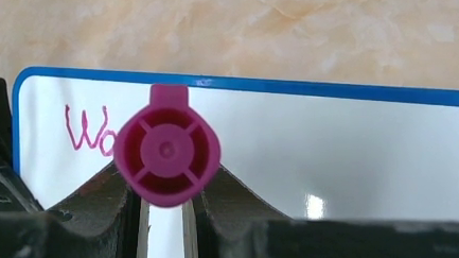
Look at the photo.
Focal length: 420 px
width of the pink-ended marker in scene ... 0.017 meters
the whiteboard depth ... 0.168 meters
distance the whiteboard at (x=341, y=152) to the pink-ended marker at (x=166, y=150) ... 0.120 meters
